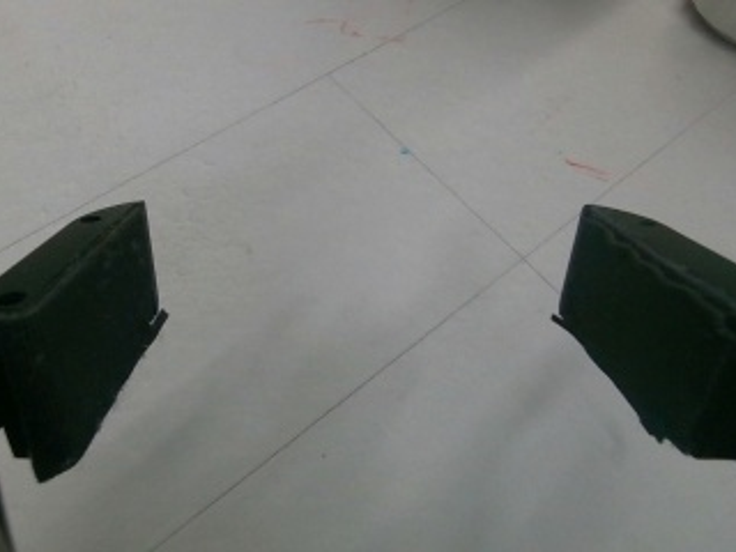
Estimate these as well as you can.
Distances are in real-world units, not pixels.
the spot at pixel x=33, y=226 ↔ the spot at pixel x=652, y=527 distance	18.0 cm.
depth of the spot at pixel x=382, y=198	15.5 cm.
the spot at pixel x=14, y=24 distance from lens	17.6 cm.
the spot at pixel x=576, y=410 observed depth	13.0 cm.
